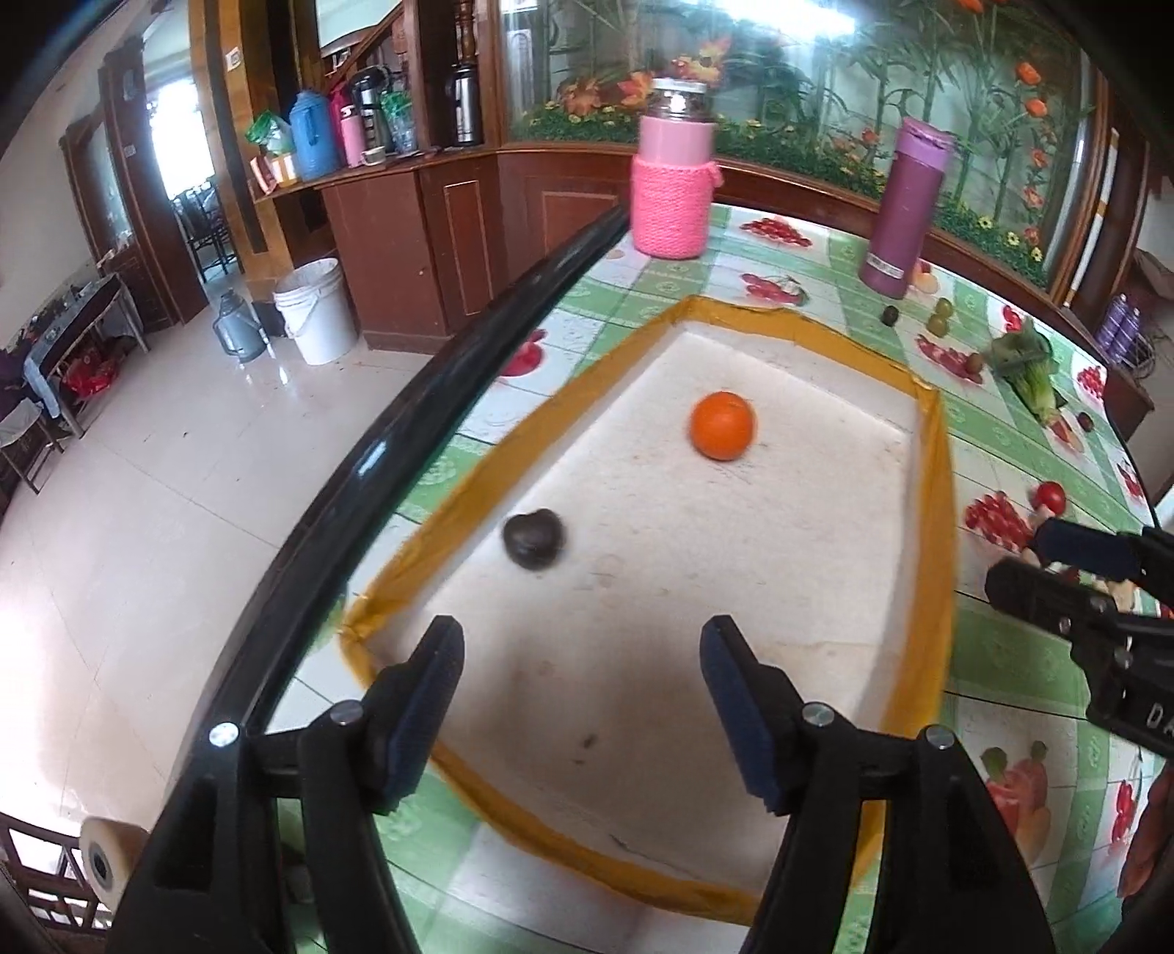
First claim: the dark round fruit located at x=533, y=538 is nearer the camera than the pink knitted jar. Second claim: the pink knitted jar is nearer the camera than the dark round fruit located at x=533, y=538. Which is false, the second claim or the first claim?
(A) the second claim (B) the first claim
Answer:
(A)
Compared with the dark round fruit located at x=533, y=538, does the pink knitted jar need the focus ring turned more toward minimum focus?
(A) yes (B) no
Answer:
(B)
Suppose someone at the camera is told the pink knitted jar is rightward of the purple bottle located at x=905, y=209. Were they told the truth?
(A) yes (B) no
Answer:
(B)
Suppose the pink knitted jar stays put and the purple bottle located at x=905, y=209 is blown away from it. Would the purple bottle located at x=905, y=209 drift to the right in the photo?
(A) yes (B) no
Answer:
(A)
A graduated filter darkens the photo progressively toward its top edge. Which of the dark round fruit located at x=533, y=538 or the purple bottle located at x=905, y=209 gets darkened more?
(A) the dark round fruit (B) the purple bottle
Answer:
(B)
